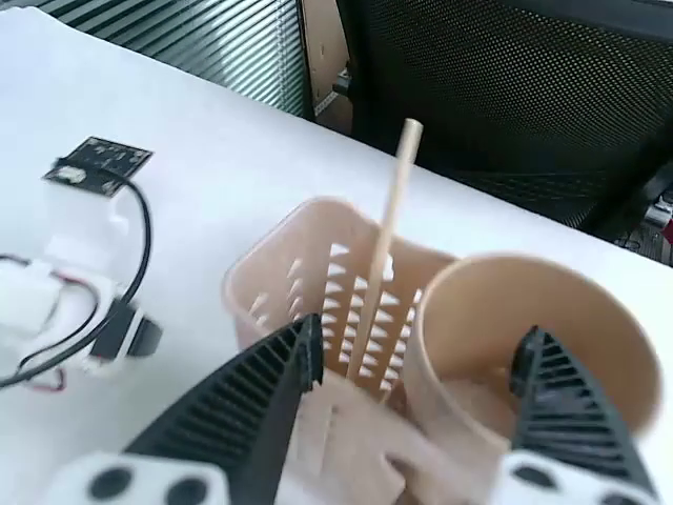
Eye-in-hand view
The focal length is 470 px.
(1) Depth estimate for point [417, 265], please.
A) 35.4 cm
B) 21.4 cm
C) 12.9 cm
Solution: B)
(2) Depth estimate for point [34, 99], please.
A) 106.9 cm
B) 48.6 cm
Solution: B)
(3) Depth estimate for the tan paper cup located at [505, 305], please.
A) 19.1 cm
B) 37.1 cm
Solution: A)
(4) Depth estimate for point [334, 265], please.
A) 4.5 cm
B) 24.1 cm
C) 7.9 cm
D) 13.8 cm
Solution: B)
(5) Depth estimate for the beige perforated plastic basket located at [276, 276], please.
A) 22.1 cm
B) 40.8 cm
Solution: A)
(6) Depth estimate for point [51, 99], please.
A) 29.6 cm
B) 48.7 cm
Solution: B)
